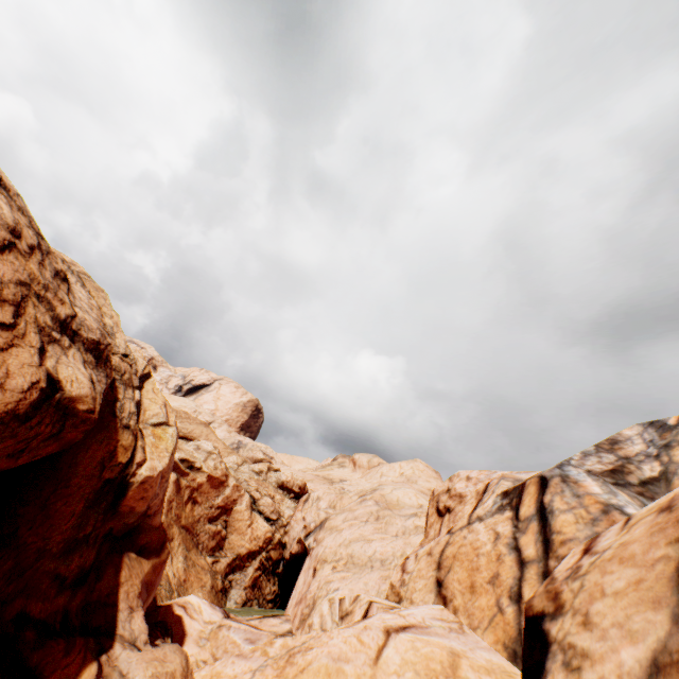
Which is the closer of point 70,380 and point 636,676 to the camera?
point 636,676

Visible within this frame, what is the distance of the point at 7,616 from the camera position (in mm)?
6359

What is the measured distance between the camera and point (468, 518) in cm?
1534

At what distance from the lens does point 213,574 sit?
79.1 feet

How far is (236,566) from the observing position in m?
25.9

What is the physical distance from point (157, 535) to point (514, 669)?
11.4 metres

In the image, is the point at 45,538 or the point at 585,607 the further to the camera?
the point at 45,538

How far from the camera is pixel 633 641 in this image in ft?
12.6

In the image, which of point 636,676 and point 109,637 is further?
point 109,637

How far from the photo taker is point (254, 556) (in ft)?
86.9

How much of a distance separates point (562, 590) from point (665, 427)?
1130 cm

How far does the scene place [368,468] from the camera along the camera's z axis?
49250 millimetres

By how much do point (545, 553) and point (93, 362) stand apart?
46.7 ft

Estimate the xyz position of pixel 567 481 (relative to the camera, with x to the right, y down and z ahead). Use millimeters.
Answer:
(7850, 4886, 11711)

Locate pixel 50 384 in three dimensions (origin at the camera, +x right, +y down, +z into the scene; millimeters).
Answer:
(-5136, 801, 6031)

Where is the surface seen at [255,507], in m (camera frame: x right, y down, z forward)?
(-7.24, 14.43, 29.12)

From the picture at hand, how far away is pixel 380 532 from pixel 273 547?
11.0 meters

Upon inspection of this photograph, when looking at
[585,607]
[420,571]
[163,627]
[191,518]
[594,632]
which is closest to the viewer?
[594,632]

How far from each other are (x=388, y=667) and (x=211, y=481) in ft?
63.5

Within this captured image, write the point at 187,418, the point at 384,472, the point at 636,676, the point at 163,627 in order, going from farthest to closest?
the point at 187,418
the point at 384,472
the point at 163,627
the point at 636,676

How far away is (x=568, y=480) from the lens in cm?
1177

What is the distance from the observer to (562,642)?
188 inches

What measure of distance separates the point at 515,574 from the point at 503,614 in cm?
124
